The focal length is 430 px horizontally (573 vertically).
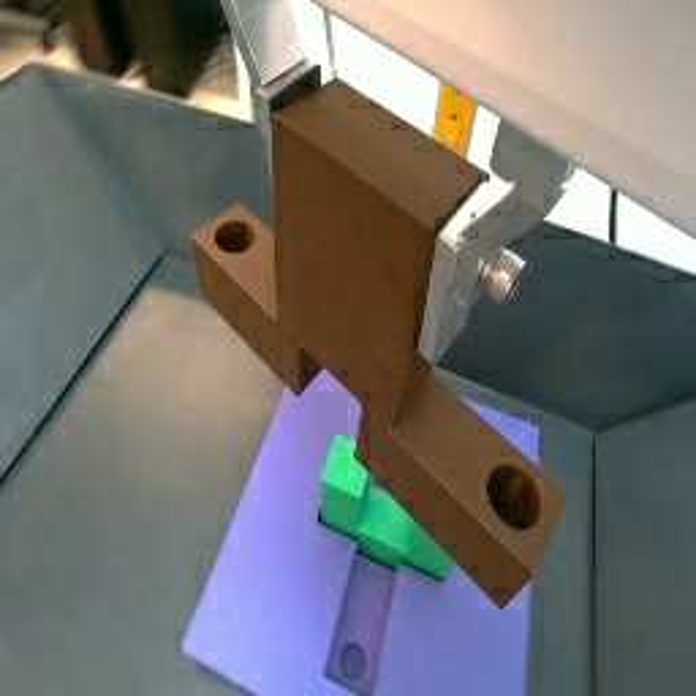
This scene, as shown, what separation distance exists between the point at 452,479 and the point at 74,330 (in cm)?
45.7

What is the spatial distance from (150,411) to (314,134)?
0.382m

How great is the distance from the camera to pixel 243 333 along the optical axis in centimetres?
20.9

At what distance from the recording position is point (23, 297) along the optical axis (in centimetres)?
43.4

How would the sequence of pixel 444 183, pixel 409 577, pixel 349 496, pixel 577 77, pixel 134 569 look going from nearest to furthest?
pixel 577 77
pixel 444 183
pixel 349 496
pixel 409 577
pixel 134 569

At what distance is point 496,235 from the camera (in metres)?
0.104

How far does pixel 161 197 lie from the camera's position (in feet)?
1.685

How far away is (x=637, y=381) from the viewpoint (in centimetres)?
40.6

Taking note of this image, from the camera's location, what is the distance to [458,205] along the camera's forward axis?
113 mm

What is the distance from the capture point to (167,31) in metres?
1.129

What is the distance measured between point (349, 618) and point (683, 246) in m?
0.411

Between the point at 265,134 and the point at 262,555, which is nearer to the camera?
the point at 265,134

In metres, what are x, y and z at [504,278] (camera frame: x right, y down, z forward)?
(0.042, -0.013, 0.109)

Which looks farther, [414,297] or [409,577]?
[409,577]

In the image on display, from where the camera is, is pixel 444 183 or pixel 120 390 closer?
pixel 444 183

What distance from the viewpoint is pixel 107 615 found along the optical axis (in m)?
0.349

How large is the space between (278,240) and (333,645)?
254 millimetres

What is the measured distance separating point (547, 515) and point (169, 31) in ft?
4.298

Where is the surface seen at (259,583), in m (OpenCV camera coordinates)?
(-0.060, 0.132, 0.315)

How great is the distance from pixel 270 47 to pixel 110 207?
0.465 metres

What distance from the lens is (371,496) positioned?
0.340m

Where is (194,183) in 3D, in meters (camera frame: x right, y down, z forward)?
(-0.169, -0.142, 0.488)

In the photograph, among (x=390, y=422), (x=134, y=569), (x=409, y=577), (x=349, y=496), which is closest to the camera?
(x=390, y=422)
